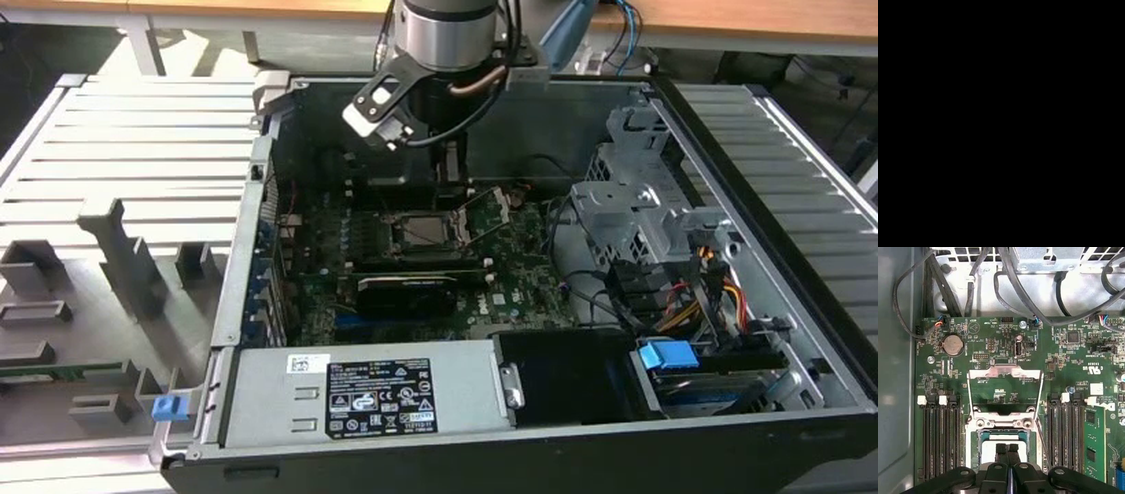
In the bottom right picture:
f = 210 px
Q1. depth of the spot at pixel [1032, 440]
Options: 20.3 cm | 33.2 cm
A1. 20.3 cm

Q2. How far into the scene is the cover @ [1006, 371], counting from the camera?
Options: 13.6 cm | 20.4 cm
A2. 20.4 cm

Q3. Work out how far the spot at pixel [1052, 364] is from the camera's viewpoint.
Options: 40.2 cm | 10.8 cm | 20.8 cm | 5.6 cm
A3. 20.8 cm

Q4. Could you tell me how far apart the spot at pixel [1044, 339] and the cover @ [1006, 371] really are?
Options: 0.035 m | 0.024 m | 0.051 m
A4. 0.051 m

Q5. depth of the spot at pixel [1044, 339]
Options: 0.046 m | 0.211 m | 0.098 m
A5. 0.211 m

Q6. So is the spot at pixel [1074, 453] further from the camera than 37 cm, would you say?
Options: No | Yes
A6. No

